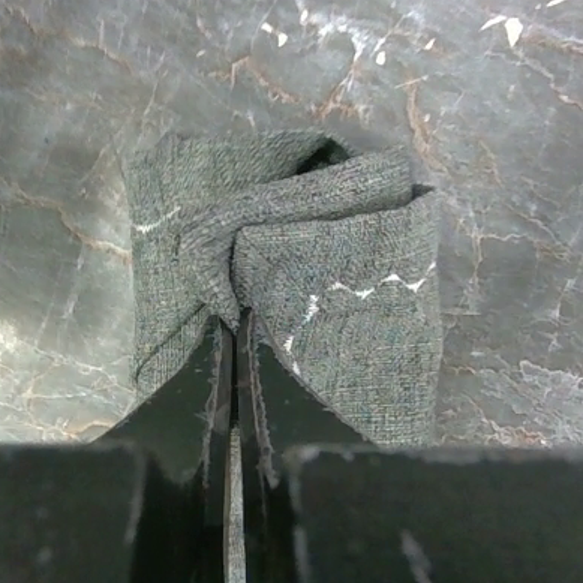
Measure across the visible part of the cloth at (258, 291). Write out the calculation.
Real span: about 8.6 cm
Endpoints: (135, 296), (436, 284)
Span in the image = sqrt((436 - 135)^2 + (296 - 284)^2) = 301 px
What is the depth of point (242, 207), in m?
0.164
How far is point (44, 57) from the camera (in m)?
0.203
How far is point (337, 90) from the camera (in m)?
0.202
